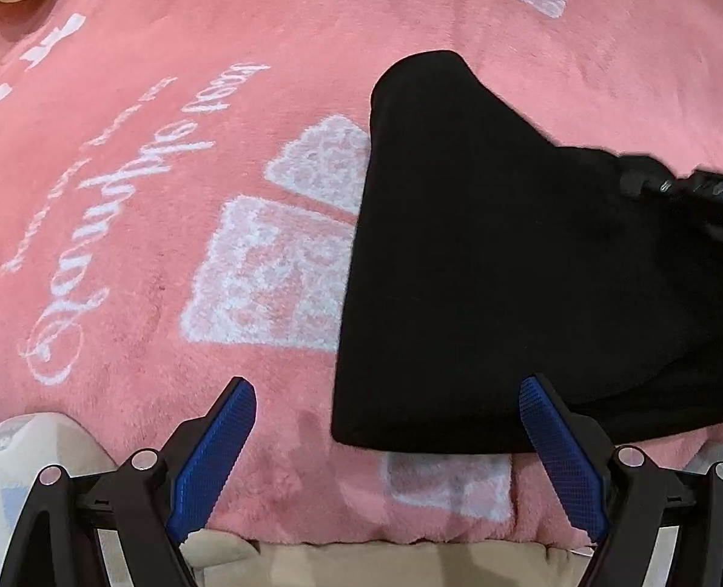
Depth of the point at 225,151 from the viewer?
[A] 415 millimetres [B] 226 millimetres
[B]
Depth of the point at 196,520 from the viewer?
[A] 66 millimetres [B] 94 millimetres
[A]
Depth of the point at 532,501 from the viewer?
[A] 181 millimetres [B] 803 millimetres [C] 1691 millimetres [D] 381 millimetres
[A]
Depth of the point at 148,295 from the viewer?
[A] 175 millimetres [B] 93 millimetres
[A]
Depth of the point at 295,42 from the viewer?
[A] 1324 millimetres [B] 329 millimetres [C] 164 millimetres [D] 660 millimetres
[B]
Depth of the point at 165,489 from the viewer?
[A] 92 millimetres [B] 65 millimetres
[B]
